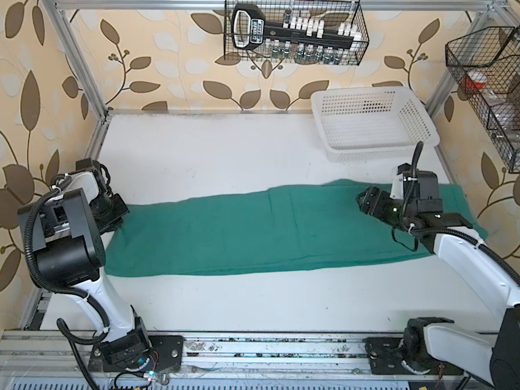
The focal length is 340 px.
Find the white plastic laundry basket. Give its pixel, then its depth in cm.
(382, 122), 119.8 cm
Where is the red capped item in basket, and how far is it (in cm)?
(475, 77), 89.0 cm
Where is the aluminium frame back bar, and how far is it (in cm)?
(63, 2), 92.7 cm
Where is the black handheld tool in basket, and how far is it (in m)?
(250, 28), 0.862 m
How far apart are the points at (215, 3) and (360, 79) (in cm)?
55.6
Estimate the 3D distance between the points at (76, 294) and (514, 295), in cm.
61.5
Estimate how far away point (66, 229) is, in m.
0.55
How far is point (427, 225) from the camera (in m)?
0.62
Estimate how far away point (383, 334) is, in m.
0.79
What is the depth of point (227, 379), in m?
0.73
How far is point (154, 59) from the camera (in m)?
1.10
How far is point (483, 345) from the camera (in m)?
0.51
